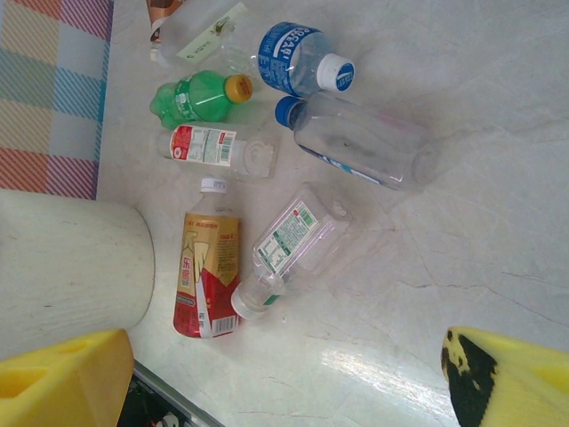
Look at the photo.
Input: How far is the spot at pixel (x=394, y=247) from where the picture was taken (centimeters)?
Output: About 31.2 centimetres from the camera.
Input: How far off is the spot at pixel (x=174, y=397) from whoever took this picture (centimeters)?
Output: Maybe 50.7 centimetres.
Input: What is the Euclidean distance between the spot at pixel (x=500, y=248) and the spot at pixel (x=331, y=310) (centimeters)?
Output: ~16.2 centimetres
Input: depth check: the spot at pixel (x=331, y=310) vs the spot at pixel (x=500, y=248), which is farther
Output: The spot at pixel (x=331, y=310), it's more distant.
Input: What is the depth value of the spot at pixel (x=18, y=18) (centimeters)?
Output: Somewhere near 63.3 centimetres.
Input: So how far away from us is the spot at pixel (x=169, y=91) in this picture (centimeters)?
Output: Estimated at 44.4 centimetres.
